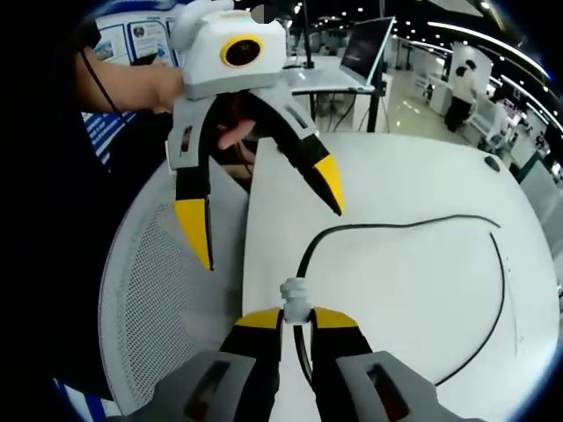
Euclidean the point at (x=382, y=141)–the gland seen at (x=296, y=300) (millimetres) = 531
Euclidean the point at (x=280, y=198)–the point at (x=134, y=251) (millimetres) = 275
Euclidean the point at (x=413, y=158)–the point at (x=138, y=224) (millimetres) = 620
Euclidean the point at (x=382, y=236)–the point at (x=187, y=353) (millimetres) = 356
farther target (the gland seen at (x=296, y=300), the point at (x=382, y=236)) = point at (x=382, y=236)
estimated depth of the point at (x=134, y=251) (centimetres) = 16.9
